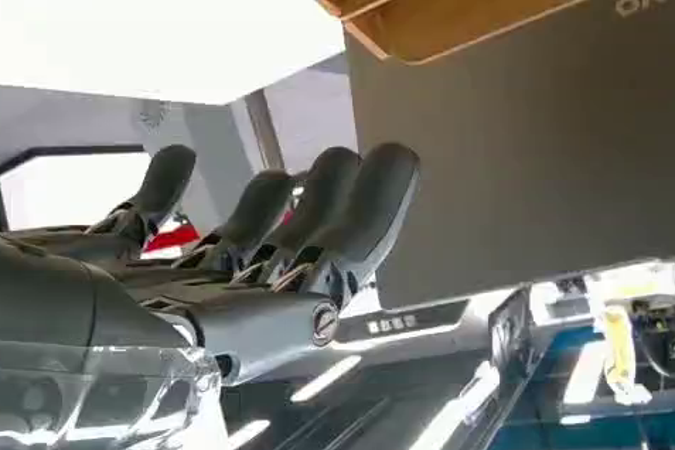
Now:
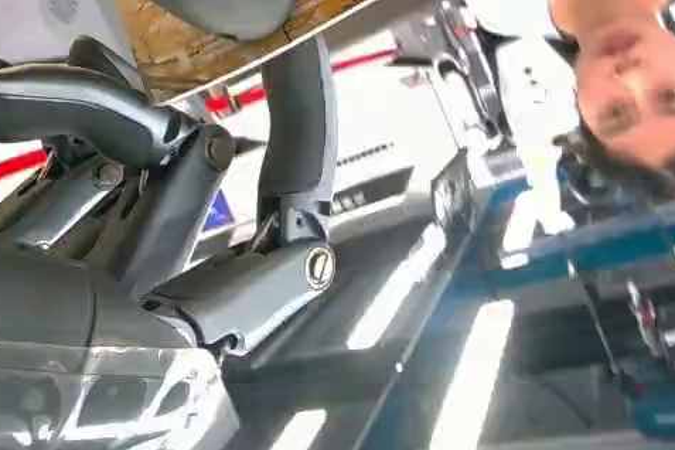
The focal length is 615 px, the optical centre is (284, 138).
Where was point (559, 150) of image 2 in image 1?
[638, 313]
